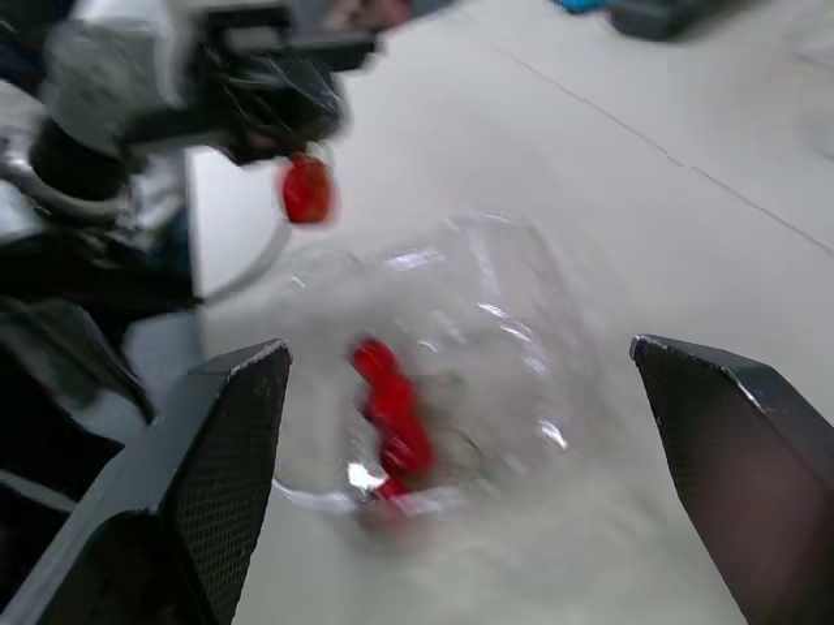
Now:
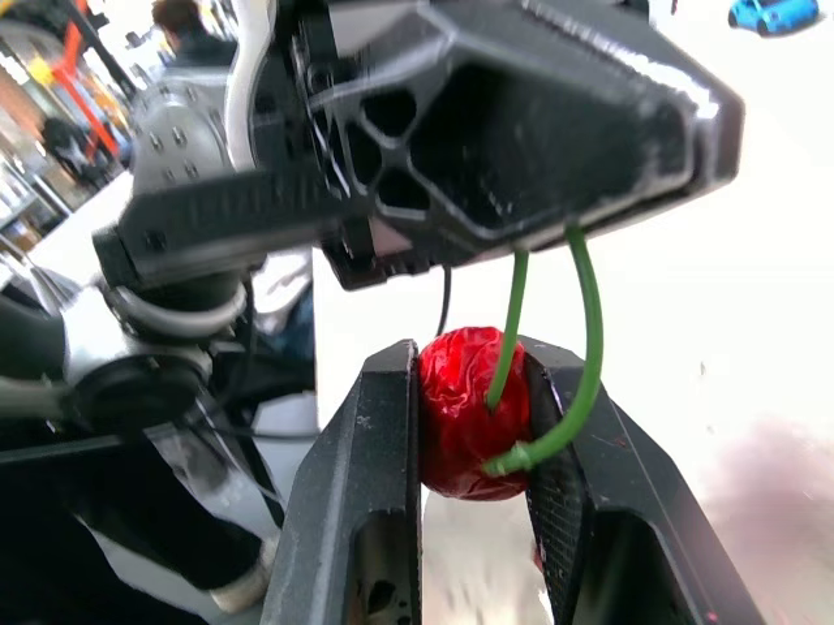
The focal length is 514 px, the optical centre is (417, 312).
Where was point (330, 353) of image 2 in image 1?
[212, 257]
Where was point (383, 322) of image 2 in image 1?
[257, 232]
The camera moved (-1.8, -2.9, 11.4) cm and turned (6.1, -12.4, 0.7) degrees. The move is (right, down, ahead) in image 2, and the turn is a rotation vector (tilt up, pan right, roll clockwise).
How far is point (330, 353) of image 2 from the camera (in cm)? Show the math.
Match in image 1: (212, 257)
Lens distortion: small
With the camera's turn undone = (212, 257) rotated by (-6.1, 12.4, -0.7) degrees = (333, 315)
Parallax in y = 315 - 353 = -38 px
Pixels from centre = 315 - 312 = 3 px
Depth = (focal length · move down - pixels from centre · move ahead) / parallax = (514 · (-2.9) - 3 · 11.4) / (-38) = (-1490.6 - 34.2) / (-38) = -1524.8 / (-38) = 40.1 cm
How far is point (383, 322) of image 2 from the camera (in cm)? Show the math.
Match in image 1: (257, 232)
Lens distortion: small
With the camera's turn undone = (257, 232) rotated by (-6.1, 12.4, -0.7) degrees = (374, 291)
Parallax in y = 291 - 322 = -31 px
Pixels from centre = 291 - 312 = -21 px
Depth = (focal length · move down - pixels from centre · move ahead) / parallax = (514 · (-2.9) - (-21) · 11.4) / (-31) = (-1490.6 - (-239.4)) / (-31) = -1251.2 / (-31) = 40.4 cm
